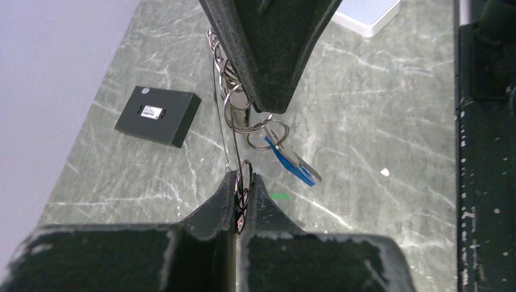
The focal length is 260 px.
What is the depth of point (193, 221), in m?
0.082
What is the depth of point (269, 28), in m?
0.081
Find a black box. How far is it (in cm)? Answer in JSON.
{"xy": [158, 114], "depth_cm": 48.1}
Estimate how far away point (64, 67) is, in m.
0.564
